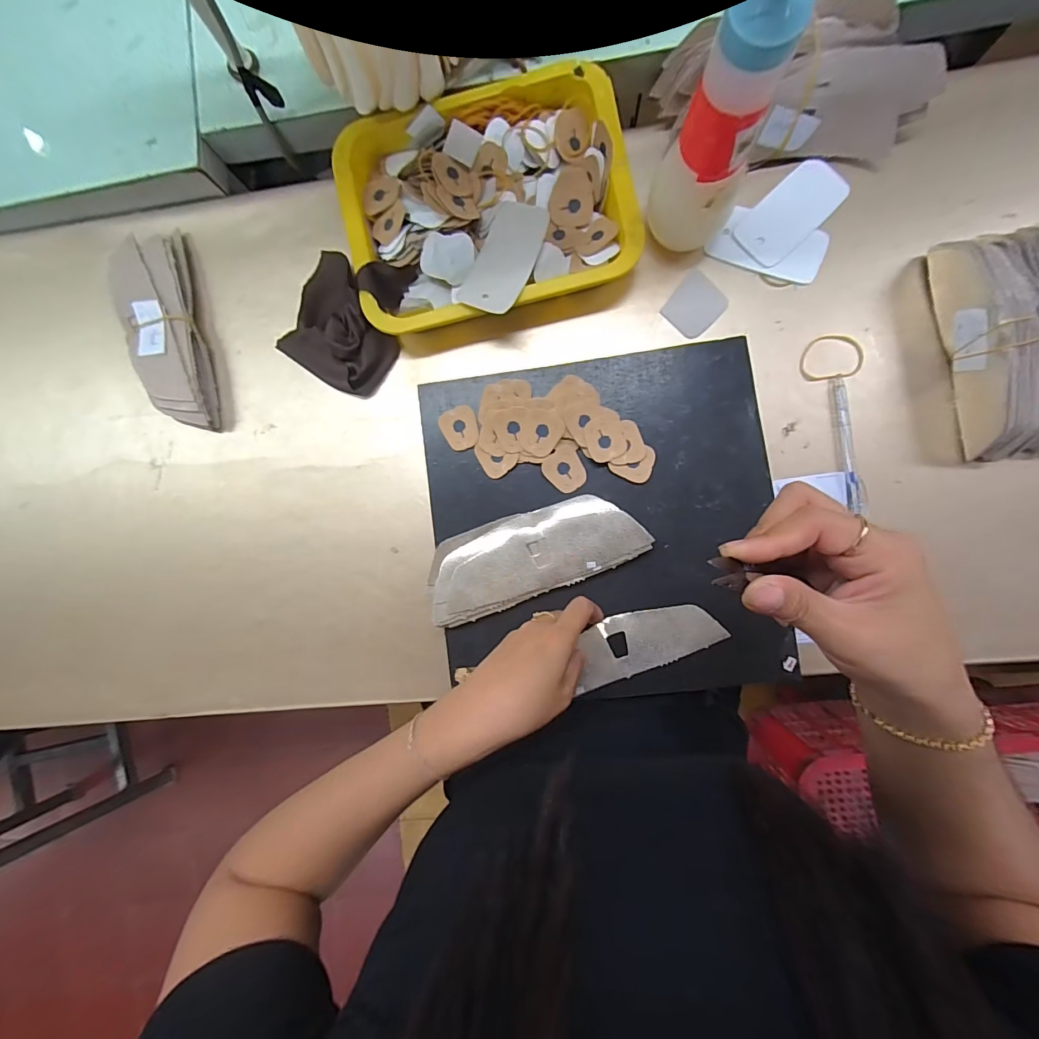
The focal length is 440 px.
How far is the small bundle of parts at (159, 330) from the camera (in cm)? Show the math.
Edge pixels: (146, 237), (190, 426)
Actual size ≈ 19.2 cm
Apparent size = √((190 − 146)² + (426 − 237)²) = 194 px
Distance = focal length × actual size / apparent size = 440 × 19.2 / 194 = 43.5 cm
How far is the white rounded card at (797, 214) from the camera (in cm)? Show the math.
Edge pixels: (747, 254), (834, 169)
Actual size ≈ 11.1 cm
Apparent size = √((834 − 747)² + (254 − 169)²) = 122 px
Distance = focal length × actual size / apparent size = 440 × 11.1 / 122 = 40.0 cm
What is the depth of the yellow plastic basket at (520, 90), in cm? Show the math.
Edge pixels: (344, 232), (628, 160)
Actual size ≈ 26.8 cm
Apparent size = √((628 − 344)² + (232 − 160)²) = 293 px
Distance = focal length × actual size / apparent size = 440 × 26.8 / 293 = 40.2 cm
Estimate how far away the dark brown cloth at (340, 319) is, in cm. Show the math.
Edge pixels: (379, 260), (322, 381)
Actual size ≈ 12.8 cm
Apparent size = √((379 − 322)² + (381 − 260)²) = 134 px
Distance = focal length × actual size / apparent size = 440 × 12.8 / 134 = 42.0 cm
